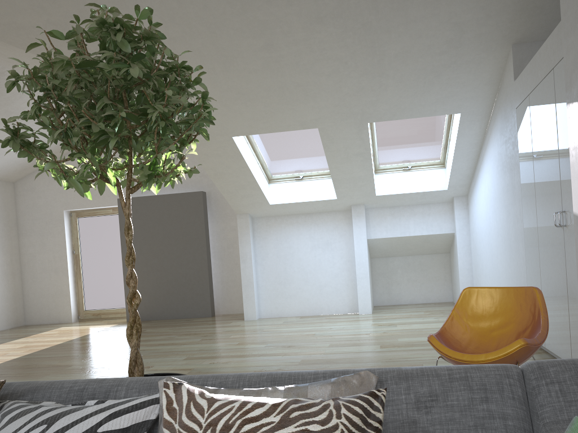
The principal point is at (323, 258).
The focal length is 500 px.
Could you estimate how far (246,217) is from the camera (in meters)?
8.04

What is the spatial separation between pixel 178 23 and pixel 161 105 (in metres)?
3.19

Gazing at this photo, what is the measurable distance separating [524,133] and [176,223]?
627 cm

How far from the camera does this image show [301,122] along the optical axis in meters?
5.78

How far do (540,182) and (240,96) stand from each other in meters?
3.13

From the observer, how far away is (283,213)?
8.06 metres

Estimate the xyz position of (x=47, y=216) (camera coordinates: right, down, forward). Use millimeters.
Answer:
(-5294, -801, 9591)

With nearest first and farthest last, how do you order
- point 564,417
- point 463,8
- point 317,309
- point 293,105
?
point 564,417 → point 463,8 → point 293,105 → point 317,309

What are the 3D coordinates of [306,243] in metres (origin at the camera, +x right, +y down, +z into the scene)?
(-0.28, -0.23, 8.09)

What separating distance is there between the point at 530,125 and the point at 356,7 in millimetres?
1799

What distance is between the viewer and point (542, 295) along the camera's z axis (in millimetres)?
3128

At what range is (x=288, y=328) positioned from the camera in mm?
6927

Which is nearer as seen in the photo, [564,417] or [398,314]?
[564,417]

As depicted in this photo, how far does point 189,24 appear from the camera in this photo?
4415mm

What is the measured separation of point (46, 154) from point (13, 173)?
8.84 m

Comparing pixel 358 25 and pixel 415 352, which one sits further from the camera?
pixel 415 352

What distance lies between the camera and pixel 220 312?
30.1 feet

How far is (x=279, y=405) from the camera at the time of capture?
1.15 m

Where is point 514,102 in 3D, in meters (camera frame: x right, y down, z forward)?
(1.81, -1.47, 4.75)

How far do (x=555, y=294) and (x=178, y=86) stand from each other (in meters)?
3.22

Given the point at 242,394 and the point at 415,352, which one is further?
the point at 415,352

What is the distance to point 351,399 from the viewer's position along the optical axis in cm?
116

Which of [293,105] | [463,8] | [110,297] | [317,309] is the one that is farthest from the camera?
[110,297]
